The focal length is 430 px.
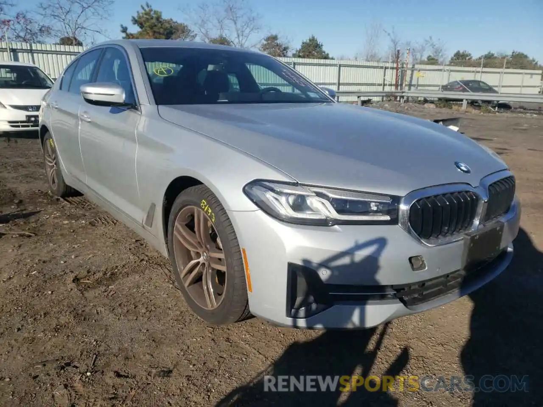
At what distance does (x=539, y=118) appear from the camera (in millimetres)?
16234

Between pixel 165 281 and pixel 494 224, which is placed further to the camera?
pixel 165 281

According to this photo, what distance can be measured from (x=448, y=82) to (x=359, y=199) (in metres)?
27.6

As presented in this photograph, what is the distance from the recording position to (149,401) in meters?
1.96

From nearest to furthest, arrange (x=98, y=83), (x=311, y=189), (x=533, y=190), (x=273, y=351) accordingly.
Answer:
(x=311, y=189) < (x=273, y=351) < (x=98, y=83) < (x=533, y=190)

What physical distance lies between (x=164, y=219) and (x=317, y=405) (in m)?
1.42

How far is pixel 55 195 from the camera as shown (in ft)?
16.7

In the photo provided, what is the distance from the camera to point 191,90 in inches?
125

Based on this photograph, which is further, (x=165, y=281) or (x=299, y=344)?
(x=165, y=281)

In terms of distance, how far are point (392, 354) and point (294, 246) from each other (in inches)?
36.3

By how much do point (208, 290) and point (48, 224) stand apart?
254cm

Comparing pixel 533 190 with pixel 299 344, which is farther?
pixel 533 190

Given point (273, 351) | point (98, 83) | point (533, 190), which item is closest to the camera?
point (273, 351)

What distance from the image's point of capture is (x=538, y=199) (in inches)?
203

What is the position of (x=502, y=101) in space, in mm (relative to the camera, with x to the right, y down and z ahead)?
(10832, -4756, 20359)

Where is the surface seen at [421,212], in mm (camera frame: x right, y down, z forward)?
(702, 41, 2035)

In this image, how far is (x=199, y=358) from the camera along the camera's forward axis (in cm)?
227

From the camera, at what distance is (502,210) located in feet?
8.48

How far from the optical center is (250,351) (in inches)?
92.0

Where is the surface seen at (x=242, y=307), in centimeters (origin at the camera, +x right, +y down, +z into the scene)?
(-15, 53, 221)

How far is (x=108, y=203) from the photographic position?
11.5 feet

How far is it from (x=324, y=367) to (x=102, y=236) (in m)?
2.57

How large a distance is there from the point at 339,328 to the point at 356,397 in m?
0.33
